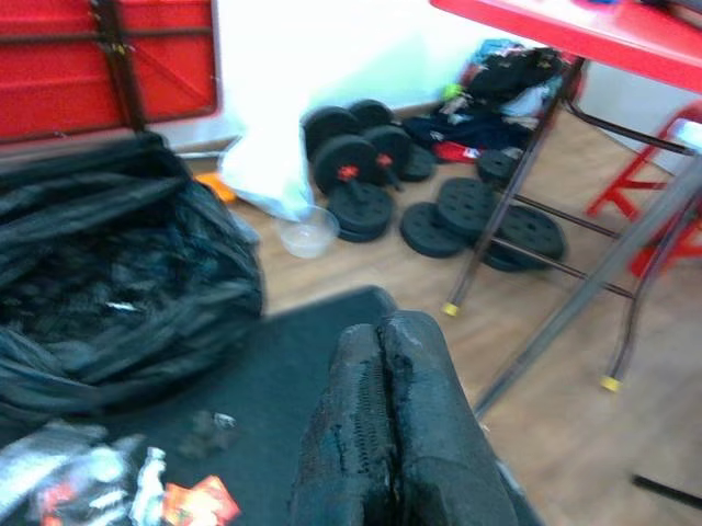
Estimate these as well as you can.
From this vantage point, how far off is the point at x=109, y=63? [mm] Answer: 988 millimetres.
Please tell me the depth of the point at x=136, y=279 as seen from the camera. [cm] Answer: 94.4 centimetres.
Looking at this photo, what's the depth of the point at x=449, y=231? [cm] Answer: 130.4 centimetres.
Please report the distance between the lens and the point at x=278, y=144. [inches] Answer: 47.2 inches.
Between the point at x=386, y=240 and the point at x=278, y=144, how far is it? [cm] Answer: 40.4 centimetres.
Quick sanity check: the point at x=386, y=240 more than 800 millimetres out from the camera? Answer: Yes.
